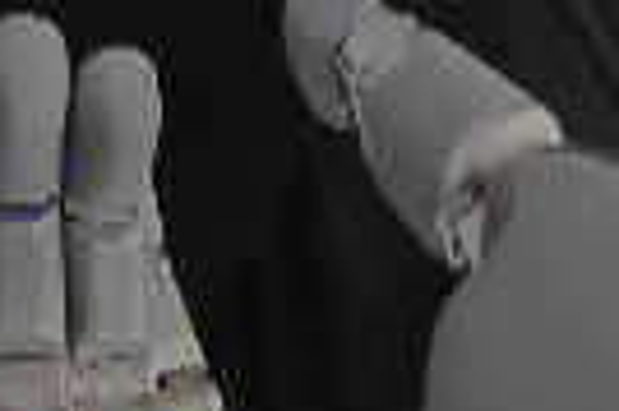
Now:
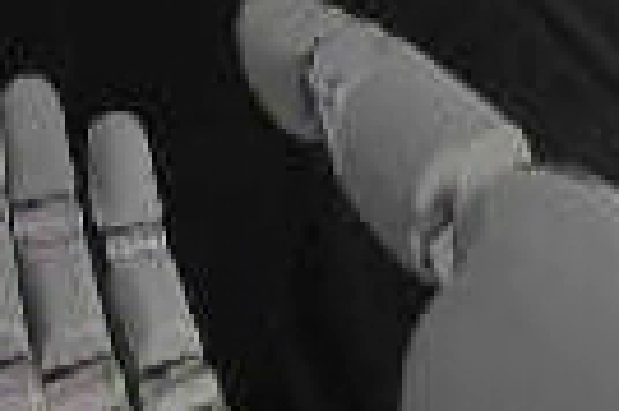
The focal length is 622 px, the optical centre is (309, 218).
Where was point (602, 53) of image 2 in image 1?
out of view
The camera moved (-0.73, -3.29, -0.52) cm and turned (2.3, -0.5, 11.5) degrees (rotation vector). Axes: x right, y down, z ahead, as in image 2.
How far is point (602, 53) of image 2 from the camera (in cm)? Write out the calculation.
In image 1: out of view, so can't triangulate
Estimated depth ≈ 105.4 cm
